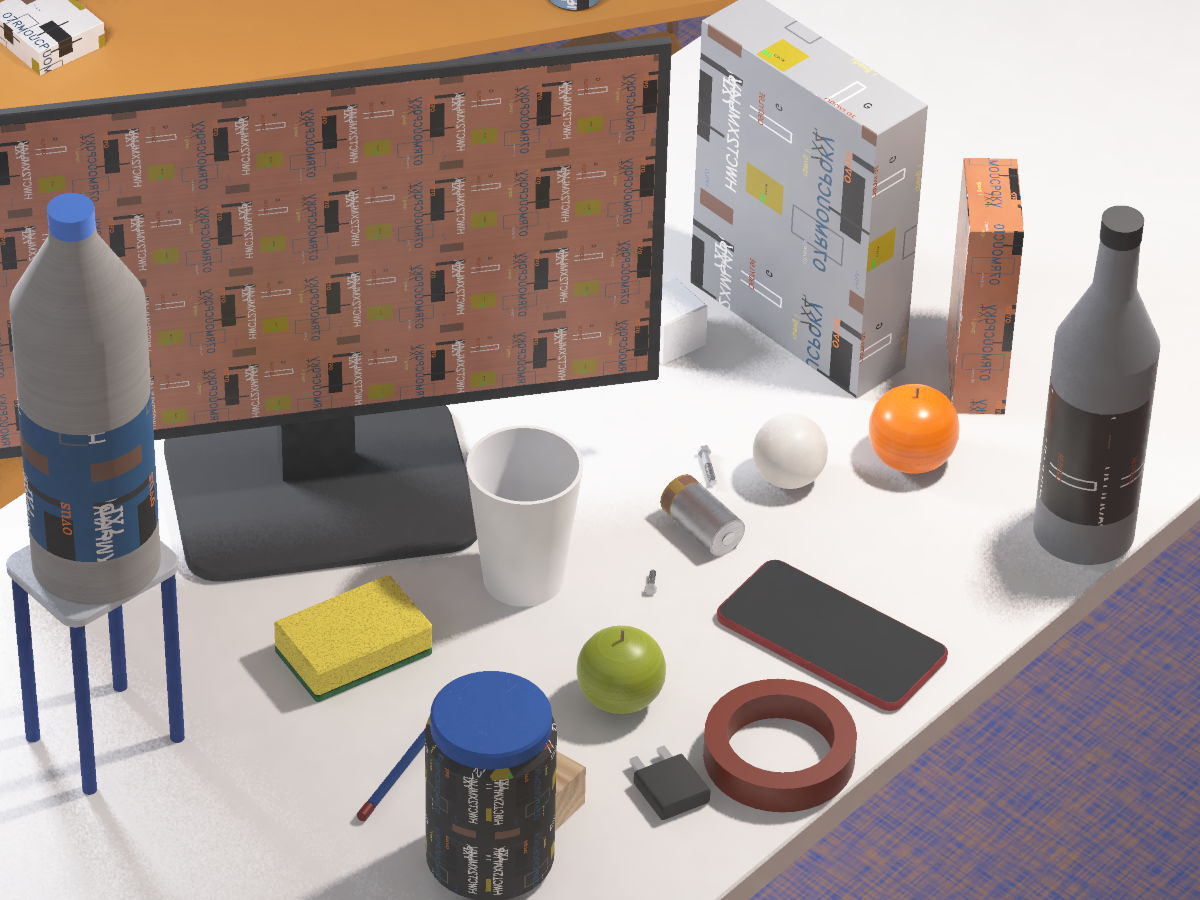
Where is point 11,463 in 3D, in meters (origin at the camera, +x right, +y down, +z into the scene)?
(-0.579, 0.013, 4.570)

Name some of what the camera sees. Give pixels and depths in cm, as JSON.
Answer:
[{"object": "bolt", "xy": [708, 466], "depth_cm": 349.6}, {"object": "monitor", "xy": [358, 278], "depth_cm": 333.9}]

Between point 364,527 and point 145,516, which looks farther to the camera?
point 364,527

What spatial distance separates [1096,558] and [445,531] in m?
0.482

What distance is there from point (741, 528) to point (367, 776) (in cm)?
35.9

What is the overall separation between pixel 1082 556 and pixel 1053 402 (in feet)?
0.446

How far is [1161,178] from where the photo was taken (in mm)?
3773

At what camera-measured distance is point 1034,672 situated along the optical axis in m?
4.408

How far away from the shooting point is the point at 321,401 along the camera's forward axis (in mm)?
3411

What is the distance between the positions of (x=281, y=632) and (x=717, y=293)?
517 mm

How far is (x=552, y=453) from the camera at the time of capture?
3.371 metres

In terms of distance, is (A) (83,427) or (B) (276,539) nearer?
(A) (83,427)

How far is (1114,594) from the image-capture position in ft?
14.727

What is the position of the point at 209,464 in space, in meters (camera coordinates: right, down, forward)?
(-0.293, 0.011, 3.482)

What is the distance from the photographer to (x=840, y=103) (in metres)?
3.417

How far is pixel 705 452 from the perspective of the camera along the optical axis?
11.506ft

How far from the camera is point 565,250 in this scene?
3361 millimetres
